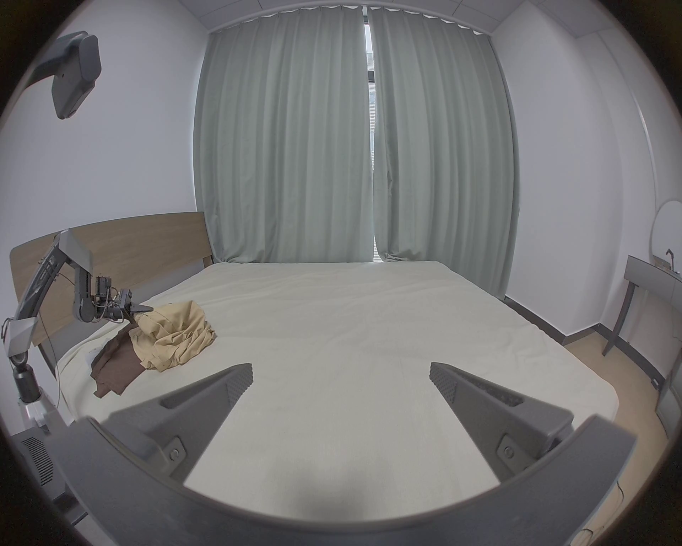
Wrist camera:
### Could you estimate how far the point at (364, 400) is from the camera?
1. 0.35 metres 2. 0.17 metres
1

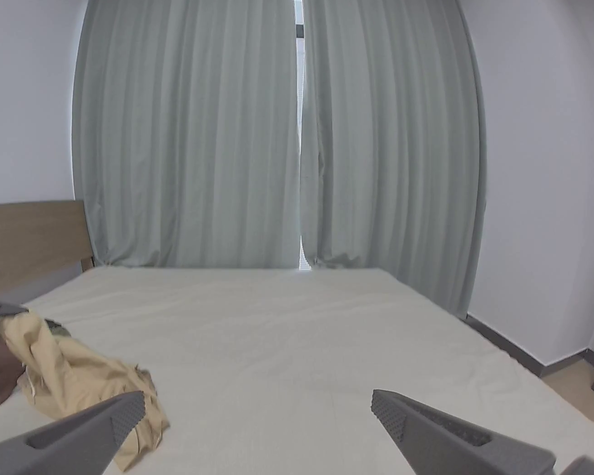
### Could you estimate how far the point at (402, 171) is from the camera?
1. 0.83 metres 2. 1.49 metres
2

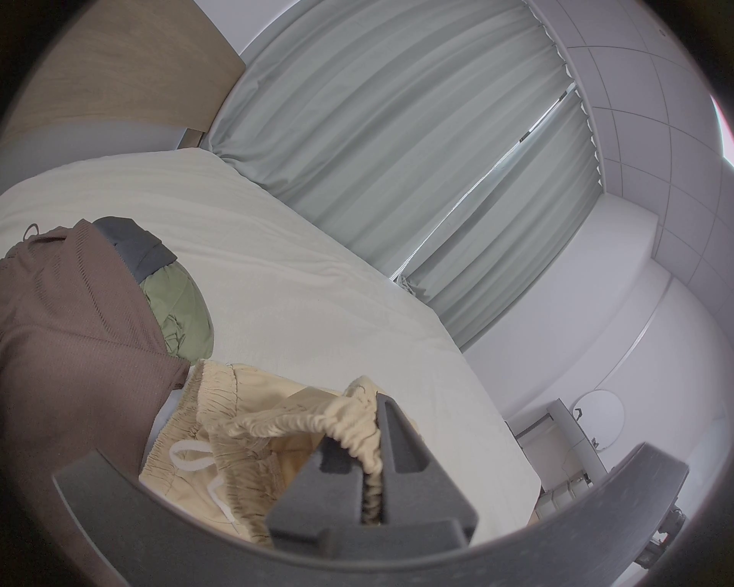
### Could you estimate how far the point at (519, 389) is from the camera?
1. 1.60 metres 2. 2.37 metres 3. 3.49 metres 4. 1.09 metres
1

